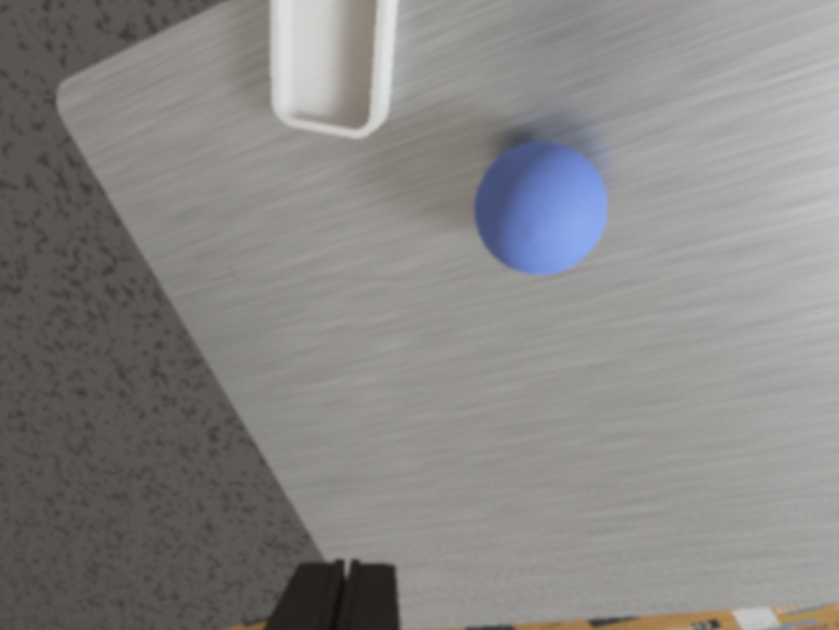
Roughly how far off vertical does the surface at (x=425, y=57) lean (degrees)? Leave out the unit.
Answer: 90
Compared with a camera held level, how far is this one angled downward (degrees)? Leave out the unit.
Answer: 58
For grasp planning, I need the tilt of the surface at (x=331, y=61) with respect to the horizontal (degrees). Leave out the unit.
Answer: 0
